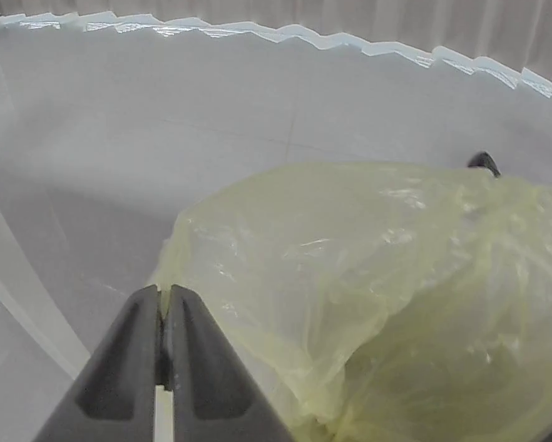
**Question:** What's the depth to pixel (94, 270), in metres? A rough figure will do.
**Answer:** That's 0.41 m.

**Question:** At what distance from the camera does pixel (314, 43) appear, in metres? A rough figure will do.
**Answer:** Pixel (314, 43) sits about 1.09 m away.

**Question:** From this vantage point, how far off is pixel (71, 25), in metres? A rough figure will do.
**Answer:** The depth is 1.07 m.

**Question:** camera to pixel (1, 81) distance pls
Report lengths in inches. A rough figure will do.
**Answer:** 27 in.

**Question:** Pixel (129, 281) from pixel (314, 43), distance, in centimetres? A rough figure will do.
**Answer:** Approximately 104 cm.

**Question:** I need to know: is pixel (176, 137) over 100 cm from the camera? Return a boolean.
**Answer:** false

